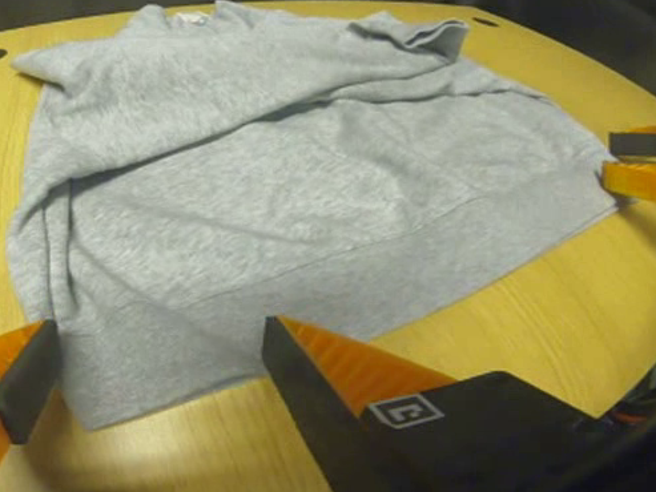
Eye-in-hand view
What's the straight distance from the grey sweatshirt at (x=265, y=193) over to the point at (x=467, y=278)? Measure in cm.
12.0cm
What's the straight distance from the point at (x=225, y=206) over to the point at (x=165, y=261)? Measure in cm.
5.1cm
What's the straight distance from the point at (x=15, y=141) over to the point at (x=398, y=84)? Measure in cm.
32.3cm
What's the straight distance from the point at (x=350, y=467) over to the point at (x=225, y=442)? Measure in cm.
6.8cm
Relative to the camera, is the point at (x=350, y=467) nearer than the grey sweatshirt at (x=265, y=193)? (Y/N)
Y
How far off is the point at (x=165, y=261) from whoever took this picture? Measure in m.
0.181m
